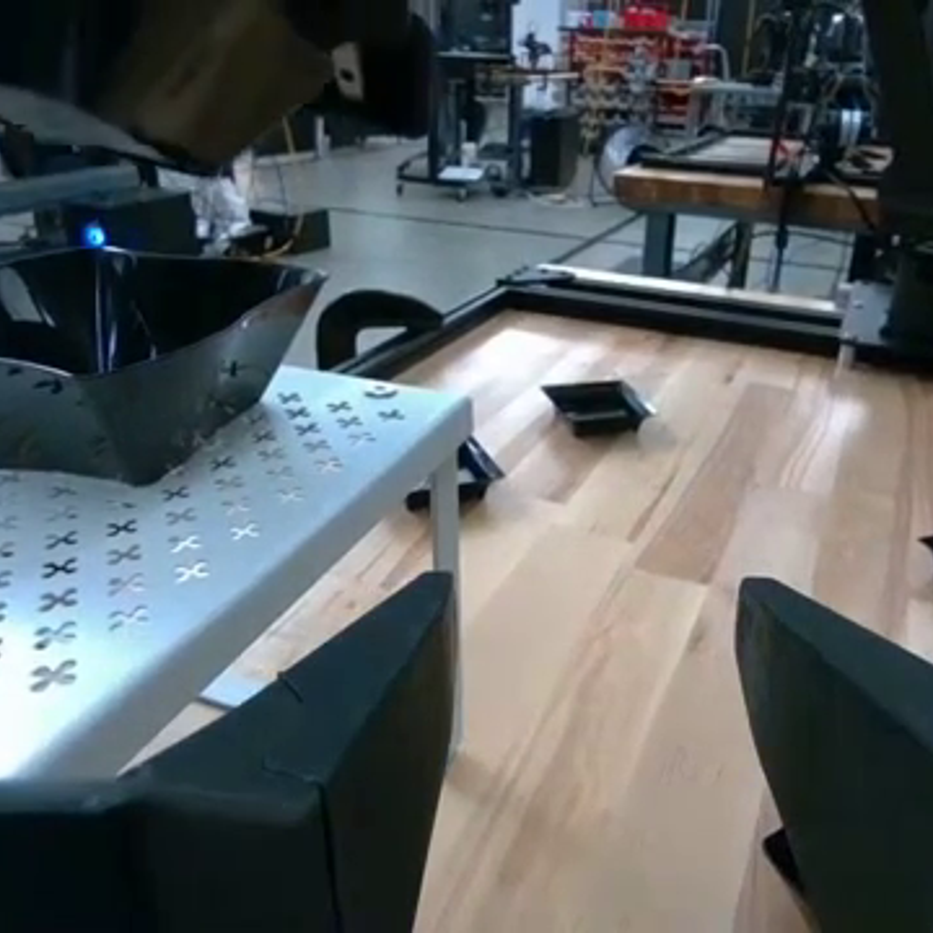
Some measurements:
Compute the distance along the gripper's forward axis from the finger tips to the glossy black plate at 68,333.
Approximately 137 millimeters
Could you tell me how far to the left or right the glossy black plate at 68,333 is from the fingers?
Left 142 millimeters
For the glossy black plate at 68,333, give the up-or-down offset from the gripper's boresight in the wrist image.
Up 13 millimeters
